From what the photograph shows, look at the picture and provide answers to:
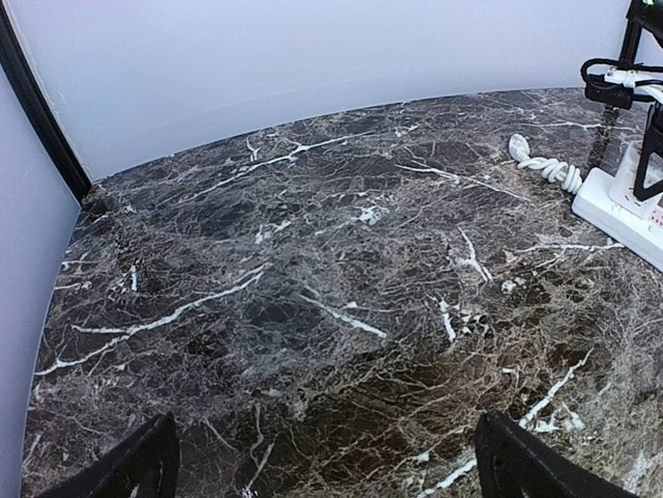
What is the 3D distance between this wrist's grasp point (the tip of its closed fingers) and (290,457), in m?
0.161

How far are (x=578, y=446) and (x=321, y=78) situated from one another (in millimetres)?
564

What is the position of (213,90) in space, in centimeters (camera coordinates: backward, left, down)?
(-49.4, 16.8, -24.5)

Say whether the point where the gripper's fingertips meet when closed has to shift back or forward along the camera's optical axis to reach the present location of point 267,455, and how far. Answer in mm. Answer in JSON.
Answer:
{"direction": "forward", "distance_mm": 131}

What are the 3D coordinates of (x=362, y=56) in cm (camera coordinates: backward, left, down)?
(-50.2, -6.2, -30.4)

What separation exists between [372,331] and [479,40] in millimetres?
535

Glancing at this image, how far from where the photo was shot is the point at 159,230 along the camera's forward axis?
39.9 centimetres

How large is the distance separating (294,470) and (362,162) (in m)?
0.351

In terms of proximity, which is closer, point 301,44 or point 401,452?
point 401,452

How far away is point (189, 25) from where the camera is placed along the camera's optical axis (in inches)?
16.22

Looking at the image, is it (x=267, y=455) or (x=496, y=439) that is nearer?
(x=496, y=439)

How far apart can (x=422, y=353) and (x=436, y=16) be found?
510mm

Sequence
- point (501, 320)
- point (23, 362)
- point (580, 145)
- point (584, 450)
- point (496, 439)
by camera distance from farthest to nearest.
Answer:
1. point (580, 145)
2. point (23, 362)
3. point (501, 320)
4. point (584, 450)
5. point (496, 439)

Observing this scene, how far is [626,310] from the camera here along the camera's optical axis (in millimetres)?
250

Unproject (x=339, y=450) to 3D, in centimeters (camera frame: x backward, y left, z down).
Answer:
(-22.2, -1.1, 14.0)

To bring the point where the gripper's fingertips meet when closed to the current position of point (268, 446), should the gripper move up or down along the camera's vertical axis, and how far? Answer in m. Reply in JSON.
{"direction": "down", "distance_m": 0.088}

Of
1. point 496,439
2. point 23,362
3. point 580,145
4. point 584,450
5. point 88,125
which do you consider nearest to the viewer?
point 496,439

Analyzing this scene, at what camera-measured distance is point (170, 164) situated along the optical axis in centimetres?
50.0

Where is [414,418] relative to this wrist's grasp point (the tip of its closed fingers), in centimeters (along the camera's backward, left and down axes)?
(-13.8, -6.3, 6.7)

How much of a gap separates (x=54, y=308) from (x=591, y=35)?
104.6 cm

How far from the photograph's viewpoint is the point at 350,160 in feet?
1.451

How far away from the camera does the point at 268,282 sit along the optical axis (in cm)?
32.9

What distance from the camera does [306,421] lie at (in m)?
0.239

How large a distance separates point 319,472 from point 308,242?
0.217m

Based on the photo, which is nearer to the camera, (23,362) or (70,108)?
(23,362)

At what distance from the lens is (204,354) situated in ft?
0.934

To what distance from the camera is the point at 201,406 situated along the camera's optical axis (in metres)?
0.254
